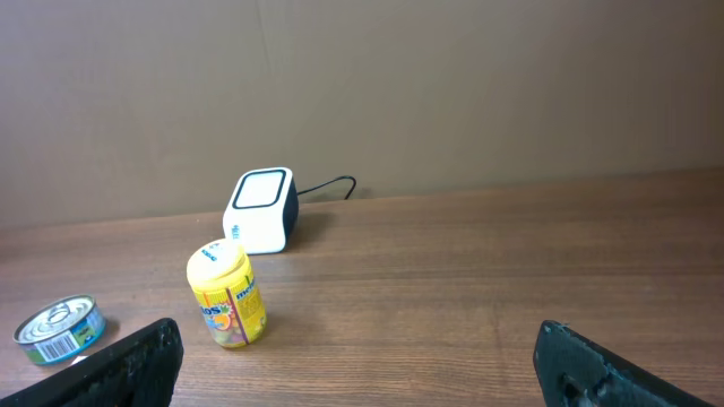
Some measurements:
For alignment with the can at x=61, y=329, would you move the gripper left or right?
Left
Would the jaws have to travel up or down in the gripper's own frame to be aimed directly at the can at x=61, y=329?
Down
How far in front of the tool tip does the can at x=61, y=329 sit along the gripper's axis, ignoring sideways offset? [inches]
8.4 in
